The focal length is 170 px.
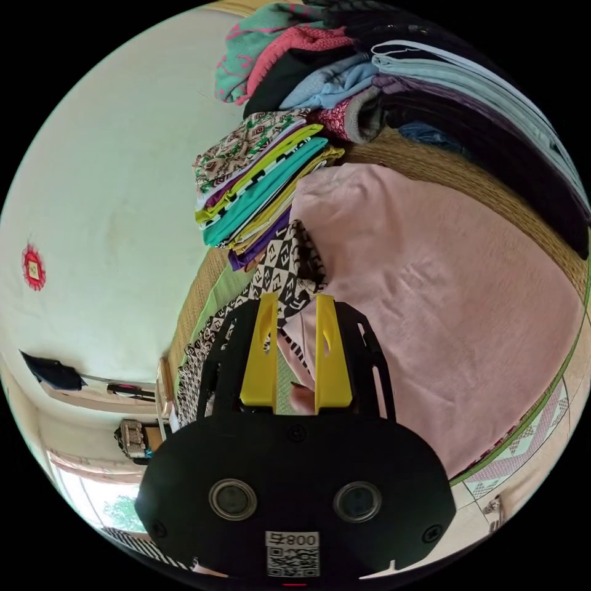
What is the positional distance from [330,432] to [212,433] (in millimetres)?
39

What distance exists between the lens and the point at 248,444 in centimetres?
4.1

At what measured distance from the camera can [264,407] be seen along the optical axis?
0.060 meters

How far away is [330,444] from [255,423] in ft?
0.081

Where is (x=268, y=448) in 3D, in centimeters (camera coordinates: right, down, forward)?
(-0.9, 4.4, 4.0)

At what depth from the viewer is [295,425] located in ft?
0.154

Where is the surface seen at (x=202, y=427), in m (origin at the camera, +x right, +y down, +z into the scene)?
(-0.032, 0.043, 0.044)

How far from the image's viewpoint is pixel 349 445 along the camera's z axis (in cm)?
4.1

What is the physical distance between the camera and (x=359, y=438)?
0.042 m

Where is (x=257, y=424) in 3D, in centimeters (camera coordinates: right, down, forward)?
(-1.3, 4.0, 4.6)

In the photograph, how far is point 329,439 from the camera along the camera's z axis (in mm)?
43

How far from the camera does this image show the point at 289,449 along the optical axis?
40mm

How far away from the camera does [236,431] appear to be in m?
0.044

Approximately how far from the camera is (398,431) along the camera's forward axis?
0.043 m
